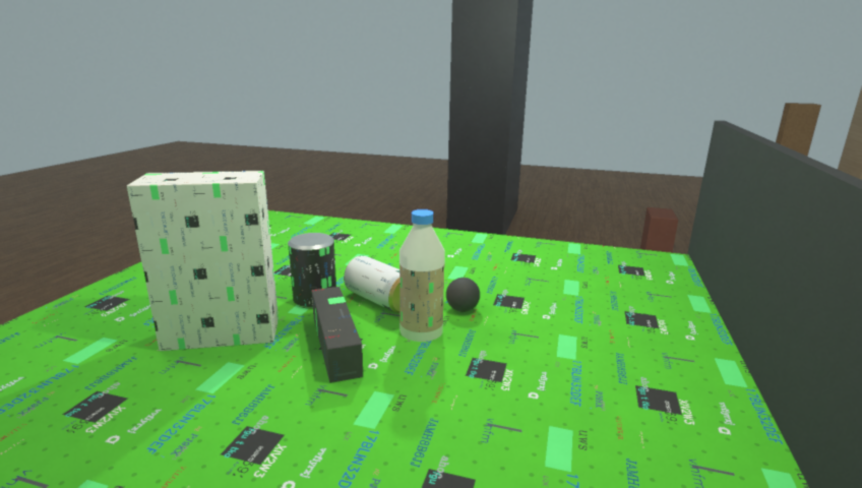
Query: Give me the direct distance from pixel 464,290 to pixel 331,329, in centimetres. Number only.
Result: 23
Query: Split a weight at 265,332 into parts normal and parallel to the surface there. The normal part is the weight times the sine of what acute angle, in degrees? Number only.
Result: 0
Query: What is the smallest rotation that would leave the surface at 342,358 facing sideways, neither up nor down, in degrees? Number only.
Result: 0
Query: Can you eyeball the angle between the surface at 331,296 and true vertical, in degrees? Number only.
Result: 90
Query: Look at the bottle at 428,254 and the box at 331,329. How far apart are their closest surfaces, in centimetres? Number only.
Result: 8
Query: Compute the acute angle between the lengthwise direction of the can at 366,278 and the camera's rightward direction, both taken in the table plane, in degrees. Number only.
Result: 43
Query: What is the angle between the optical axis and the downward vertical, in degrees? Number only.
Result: 70
